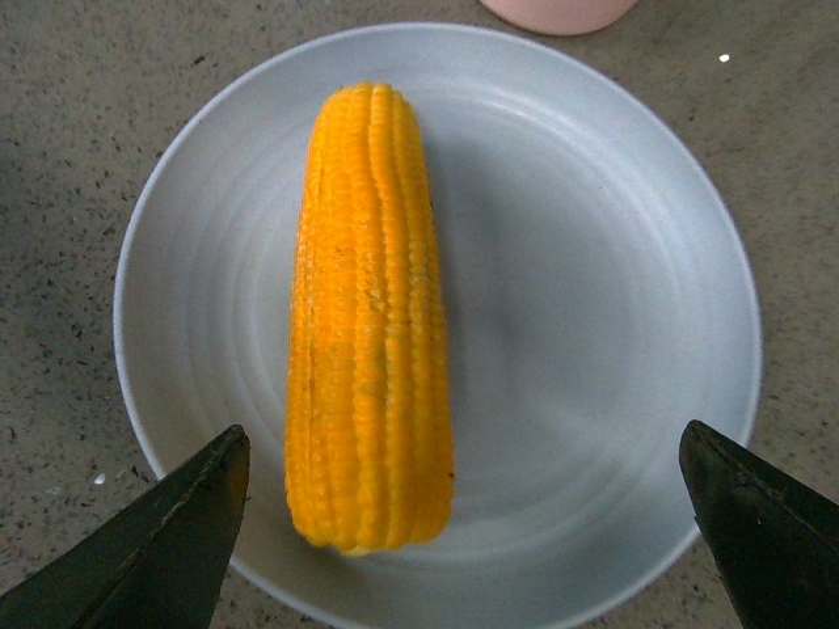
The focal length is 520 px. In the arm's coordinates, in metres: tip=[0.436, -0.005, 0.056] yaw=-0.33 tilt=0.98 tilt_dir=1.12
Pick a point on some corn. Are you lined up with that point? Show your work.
Corn: pixel (369, 429)
Spot straight below the gripper: (416, 474)
Offset right in the image ≈ -0.014 m
Offset up in the image ≈ 0.011 m
Image right, in the arm's axes = (cos(yaw), sin(yaw)) = (cos(-0.33), sin(-0.33)) = (0.946, -0.324)
Image up, in the arm's axes = (-sin(yaw), cos(yaw)) = (0.324, 0.946)
Move = offset right × image right + offset up × image up = -0.014 × (0.946, -0.324) + 0.011 × (0.324, 0.946) = (-0.010, 0.015) m
Goal = tip + move = (0.436, -0.005) + (-0.010, 0.015) = (0.426, 0.010) m
Length of the move = √((-0.010)² + 0.015²) = 0.018 m
Lined up (within 0.02 m)? 0.018 < 0.02, so yes
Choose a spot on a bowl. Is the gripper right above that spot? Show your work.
Bowl: pixel (601, 302)
Spot straight below the gripper: (416, 474)
Offset right in the image ≈ 0.079 m
Offset up in the image ≈ 0.075 m
Image right, in the arm's axes = (cos(yaw), sin(yaw)) = (cos(-0.33), sin(-0.33)) = (0.946, -0.324)
Image up, in the arm's axes = (-sin(yaw), cos(yaw)) = (0.324, 0.946)
Move = offset right × image right + offset up × image up = 0.079 × (0.946, -0.324) + 0.075 × (0.324, 0.946) = (0.099, 0.045) m
Goal = tip + move = (0.436, -0.005) + (0.099, 0.045) = (0.535, 0.040) m
Length of the move = √(0.099² + 0.045²) = 0.109 m
Lined up (within 0.02 m)? 0.109 ≥ 0.02, so no
